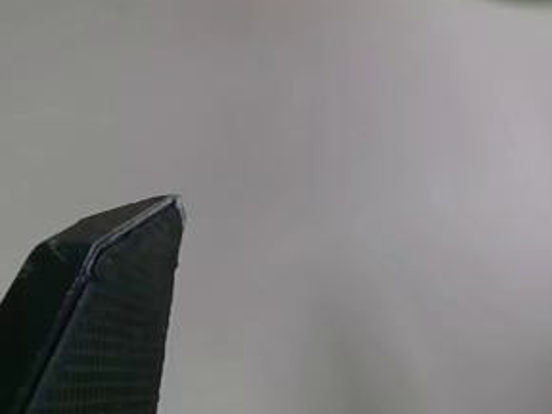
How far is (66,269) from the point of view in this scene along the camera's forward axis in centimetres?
7.5

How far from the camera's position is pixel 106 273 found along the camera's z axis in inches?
3.05

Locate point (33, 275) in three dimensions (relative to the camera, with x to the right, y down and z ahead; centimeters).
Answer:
(-2.3, 0.6, 7.5)

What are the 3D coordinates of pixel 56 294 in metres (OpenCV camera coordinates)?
(-0.020, 0.008, 0.072)

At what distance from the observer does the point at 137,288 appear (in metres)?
0.086

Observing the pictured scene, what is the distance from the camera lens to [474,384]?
0.216 m

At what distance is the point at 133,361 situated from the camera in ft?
0.269

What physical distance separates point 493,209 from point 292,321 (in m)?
0.085

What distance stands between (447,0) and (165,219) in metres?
0.260

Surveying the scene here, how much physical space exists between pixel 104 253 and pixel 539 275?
0.639 feet

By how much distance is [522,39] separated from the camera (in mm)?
315

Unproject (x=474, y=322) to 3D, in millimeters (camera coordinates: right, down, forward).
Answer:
(61, 35, 228)

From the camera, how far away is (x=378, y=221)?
0.246 meters

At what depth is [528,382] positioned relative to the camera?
21.9 cm

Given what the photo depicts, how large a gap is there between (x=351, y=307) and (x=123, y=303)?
15.0cm

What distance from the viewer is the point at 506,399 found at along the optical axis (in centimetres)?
21.5
